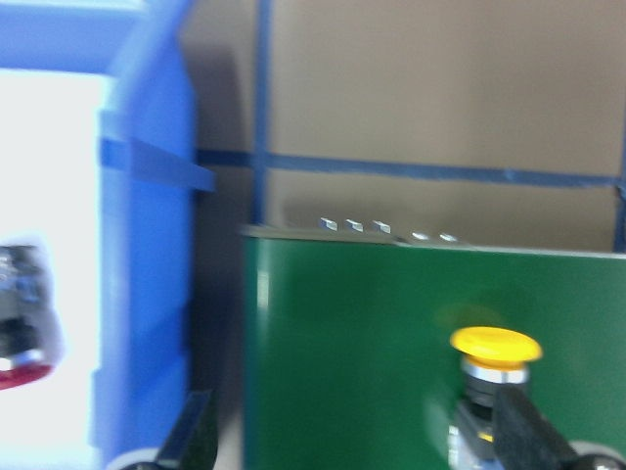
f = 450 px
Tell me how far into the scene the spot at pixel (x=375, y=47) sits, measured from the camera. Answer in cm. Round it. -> 30 cm
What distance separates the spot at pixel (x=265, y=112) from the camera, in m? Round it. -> 0.30 m
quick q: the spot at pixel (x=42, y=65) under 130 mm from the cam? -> No
